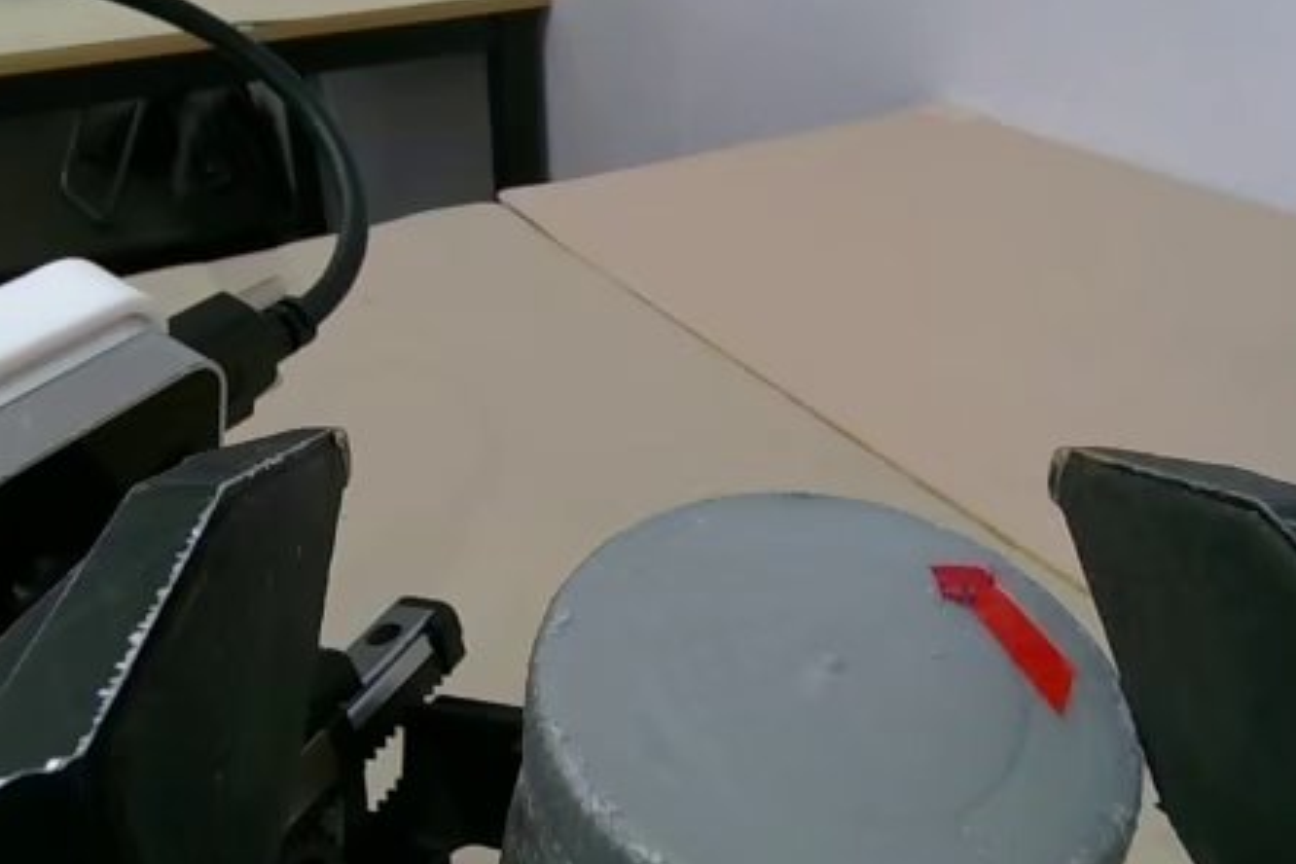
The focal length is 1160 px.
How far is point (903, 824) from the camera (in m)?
0.081
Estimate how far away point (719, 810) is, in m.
0.082
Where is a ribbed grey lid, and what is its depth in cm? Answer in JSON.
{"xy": [798, 769], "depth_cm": 8.5}
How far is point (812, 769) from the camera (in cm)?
8.5
